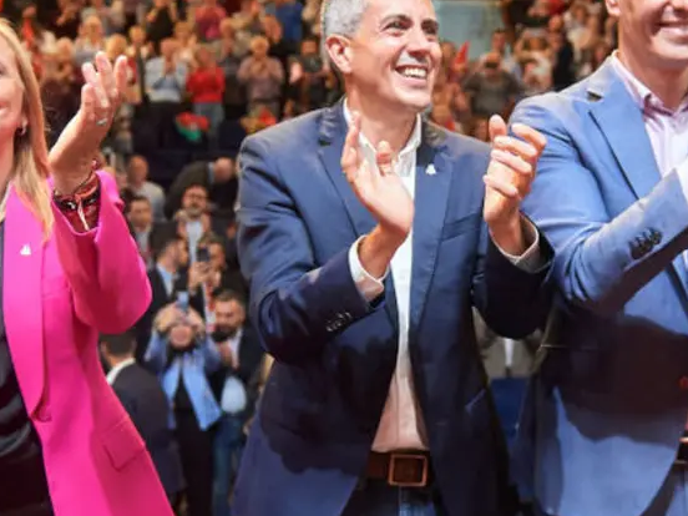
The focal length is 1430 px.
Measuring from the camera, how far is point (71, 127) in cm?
203

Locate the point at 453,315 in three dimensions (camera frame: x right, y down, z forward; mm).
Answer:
(171, 91, 2242)

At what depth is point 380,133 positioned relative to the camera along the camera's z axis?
235cm

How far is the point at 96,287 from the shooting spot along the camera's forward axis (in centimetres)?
208

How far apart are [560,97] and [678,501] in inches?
25.9

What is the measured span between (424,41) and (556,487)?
0.73 meters

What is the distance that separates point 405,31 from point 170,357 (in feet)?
12.2

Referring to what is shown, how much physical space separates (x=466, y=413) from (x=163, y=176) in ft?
21.1

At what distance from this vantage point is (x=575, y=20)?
10300 mm

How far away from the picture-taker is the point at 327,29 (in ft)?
7.77

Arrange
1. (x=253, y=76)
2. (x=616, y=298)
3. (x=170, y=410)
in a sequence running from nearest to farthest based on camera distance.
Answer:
(x=616, y=298), (x=170, y=410), (x=253, y=76)

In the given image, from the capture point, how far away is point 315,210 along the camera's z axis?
2293mm

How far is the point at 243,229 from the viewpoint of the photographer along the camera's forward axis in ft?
7.71

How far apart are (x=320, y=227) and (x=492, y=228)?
13.2 inches

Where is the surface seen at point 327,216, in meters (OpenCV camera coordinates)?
(-0.03, -0.07, 2.29)

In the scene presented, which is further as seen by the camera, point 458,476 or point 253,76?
point 253,76

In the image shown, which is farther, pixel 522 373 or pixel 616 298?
pixel 522 373

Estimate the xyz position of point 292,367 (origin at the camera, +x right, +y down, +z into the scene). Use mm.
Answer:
(-81, 174, 2298)

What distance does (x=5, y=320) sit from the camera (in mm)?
2083

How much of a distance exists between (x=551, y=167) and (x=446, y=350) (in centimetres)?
33

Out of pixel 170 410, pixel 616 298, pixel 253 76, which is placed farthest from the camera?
pixel 253 76

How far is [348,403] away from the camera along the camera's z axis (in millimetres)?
2235

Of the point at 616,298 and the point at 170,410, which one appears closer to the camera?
the point at 616,298
